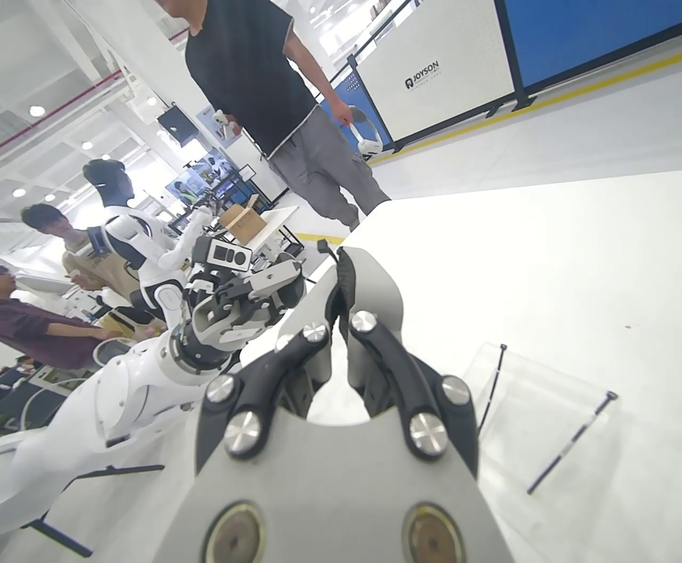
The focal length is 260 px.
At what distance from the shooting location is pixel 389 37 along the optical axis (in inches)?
82.93

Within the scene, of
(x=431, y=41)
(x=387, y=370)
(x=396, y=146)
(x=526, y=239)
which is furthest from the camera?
(x=396, y=146)

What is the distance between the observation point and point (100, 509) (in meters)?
1.740

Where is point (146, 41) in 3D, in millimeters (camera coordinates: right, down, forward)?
(-2921, -3342, 3447)

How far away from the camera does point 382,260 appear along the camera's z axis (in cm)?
51.2

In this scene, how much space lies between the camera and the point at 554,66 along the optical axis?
1657 millimetres

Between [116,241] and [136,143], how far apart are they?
15.541 ft

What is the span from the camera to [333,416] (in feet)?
1.077

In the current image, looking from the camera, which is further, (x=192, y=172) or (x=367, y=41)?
(x=192, y=172)

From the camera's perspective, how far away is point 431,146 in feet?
7.834

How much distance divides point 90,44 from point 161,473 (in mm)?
6049

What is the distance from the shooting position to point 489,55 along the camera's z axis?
1.799 meters

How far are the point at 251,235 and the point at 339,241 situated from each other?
78.2 cm

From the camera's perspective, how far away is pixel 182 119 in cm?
400.0

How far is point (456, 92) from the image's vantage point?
6.961 feet

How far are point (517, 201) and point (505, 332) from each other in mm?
241

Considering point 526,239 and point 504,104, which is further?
point 504,104

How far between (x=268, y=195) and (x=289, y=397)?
512.6 cm

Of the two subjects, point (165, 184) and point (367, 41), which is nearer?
point (367, 41)

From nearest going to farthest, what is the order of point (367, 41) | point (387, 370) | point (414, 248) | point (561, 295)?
point (387, 370), point (561, 295), point (414, 248), point (367, 41)

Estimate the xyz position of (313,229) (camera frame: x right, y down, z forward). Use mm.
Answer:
(-358, -458, 2730)

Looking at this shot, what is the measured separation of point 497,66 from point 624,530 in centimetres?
259.1

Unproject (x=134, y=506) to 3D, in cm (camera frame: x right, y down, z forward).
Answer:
(-140.8, 157.2, 155.3)
